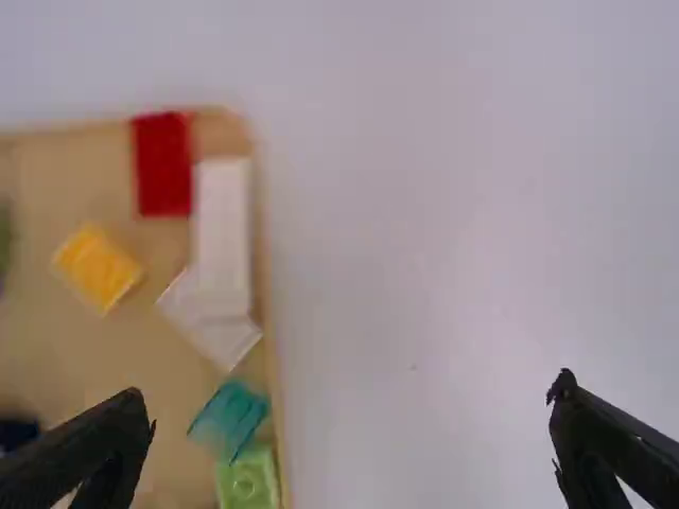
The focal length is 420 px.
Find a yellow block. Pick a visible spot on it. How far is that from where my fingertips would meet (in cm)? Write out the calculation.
Where the fingertips would meet: pixel (350, 408), depth ≈ 9.5 cm
Yellow block: pixel (99, 266), depth ≈ 25.3 cm
Forward = object depth − fingertip depth = 25.3 − 9.5 = 15.8 cm
Right of the fingertips ≈ -15.4 cm
Down from the fingertips ≈ -2.9 cm
Distance = √(forward² + right² + down²) = √(15.8² + (-15.4)² + (-2.9)²) = 22.3 cm
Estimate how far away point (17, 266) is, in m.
0.275
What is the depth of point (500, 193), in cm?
26.7
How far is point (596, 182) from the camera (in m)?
0.265
